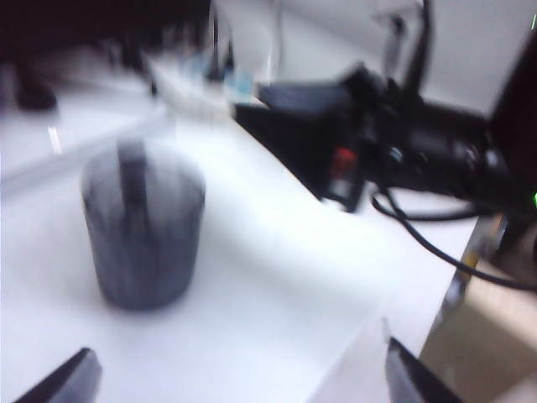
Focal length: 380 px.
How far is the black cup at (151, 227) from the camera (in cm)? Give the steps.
Actual span: about 7.4 cm
Opposite edges: (85, 221), (199, 232)
Span in the image = sqrt((199 - 85)^2 + (232 - 221)^2) = 115 px
Depth = focal length * actual span / span in the image = 380 * 7.4 / 115 = 24.5 cm
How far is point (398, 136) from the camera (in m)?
0.226
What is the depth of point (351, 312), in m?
0.342
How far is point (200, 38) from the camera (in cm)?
67.7
